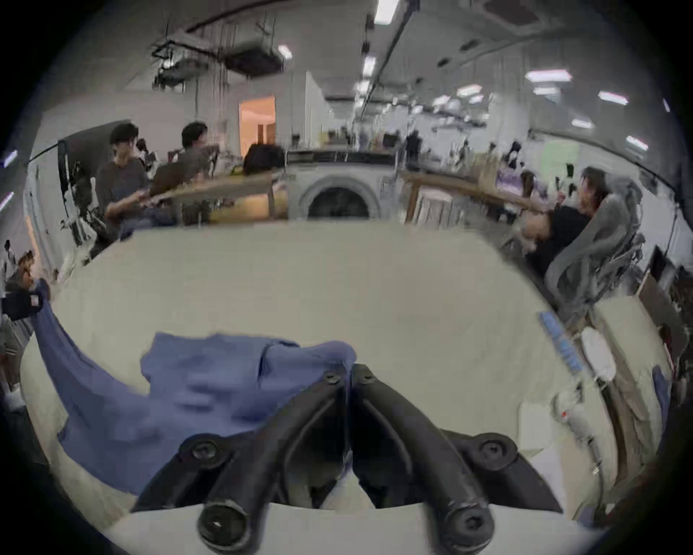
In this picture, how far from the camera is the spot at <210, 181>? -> 88.4 cm.
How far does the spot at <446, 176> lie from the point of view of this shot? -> 97.8 cm.
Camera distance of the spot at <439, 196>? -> 195.0 cm.
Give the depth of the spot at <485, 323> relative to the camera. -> 38.1 cm.
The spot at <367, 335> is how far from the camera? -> 35.8 cm.
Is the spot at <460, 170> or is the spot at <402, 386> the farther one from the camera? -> The spot at <460, 170>.
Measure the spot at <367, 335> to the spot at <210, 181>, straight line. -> 113.5 cm.
